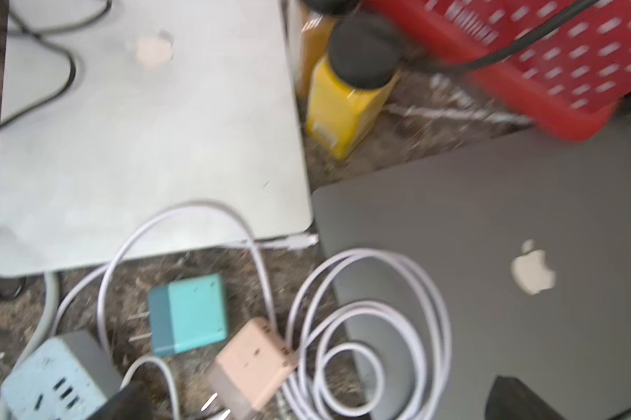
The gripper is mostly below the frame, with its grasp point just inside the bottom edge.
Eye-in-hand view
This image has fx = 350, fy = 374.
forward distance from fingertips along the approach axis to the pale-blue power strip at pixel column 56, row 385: 0.07 m
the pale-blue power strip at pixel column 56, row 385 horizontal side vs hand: Left
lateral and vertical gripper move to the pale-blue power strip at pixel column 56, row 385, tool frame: Left 0.15 m, down 0.09 m
